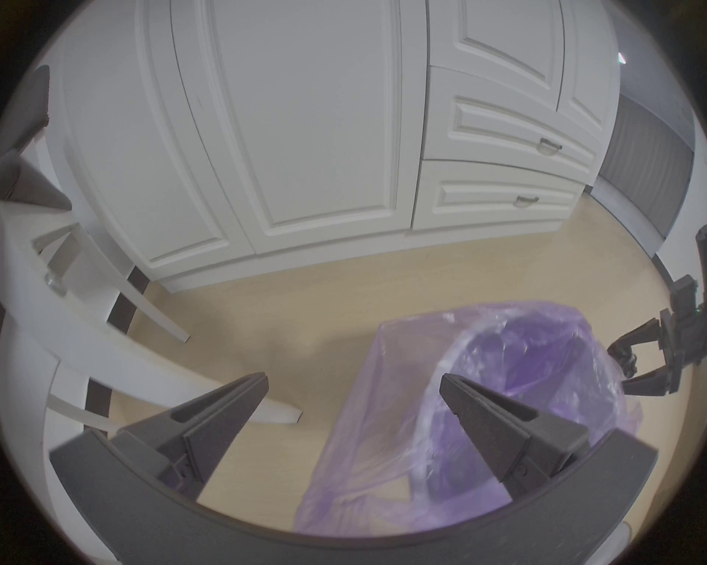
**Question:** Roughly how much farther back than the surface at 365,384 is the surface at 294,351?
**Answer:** 5.0 centimeters.

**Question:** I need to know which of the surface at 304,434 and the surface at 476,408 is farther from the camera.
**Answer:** The surface at 304,434.

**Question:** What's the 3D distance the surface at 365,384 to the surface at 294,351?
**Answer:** 15.9 centimeters.

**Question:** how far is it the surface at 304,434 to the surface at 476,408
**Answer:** 33.7 centimeters.

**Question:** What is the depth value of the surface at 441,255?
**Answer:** 52.9 centimeters.

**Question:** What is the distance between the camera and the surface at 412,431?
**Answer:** 9.9 centimeters.

